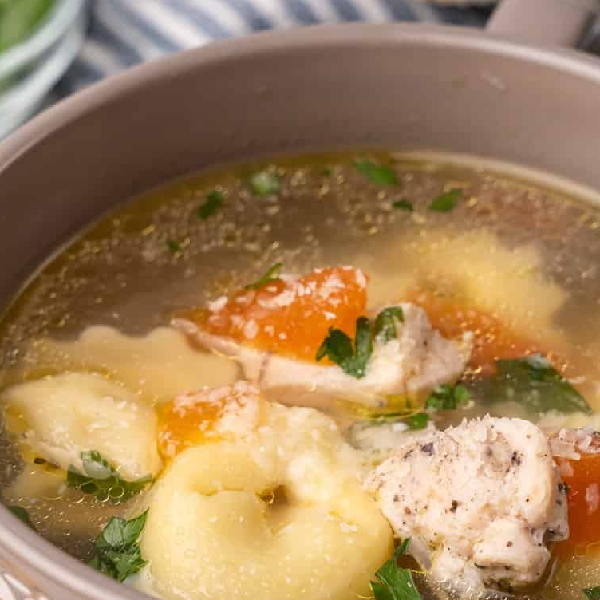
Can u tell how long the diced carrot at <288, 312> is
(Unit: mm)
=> 24 mm
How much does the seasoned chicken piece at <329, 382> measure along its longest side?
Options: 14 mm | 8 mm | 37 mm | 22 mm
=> 37 mm
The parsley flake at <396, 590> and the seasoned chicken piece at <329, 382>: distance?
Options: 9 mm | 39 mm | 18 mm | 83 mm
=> 39 mm
